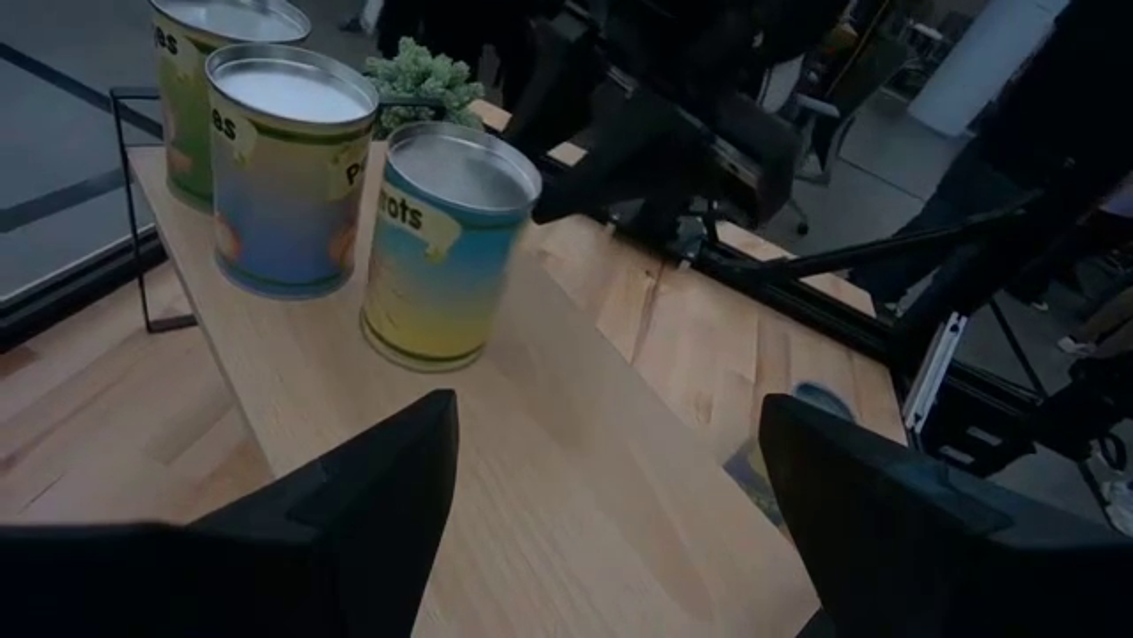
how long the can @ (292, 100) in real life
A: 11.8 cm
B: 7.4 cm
A
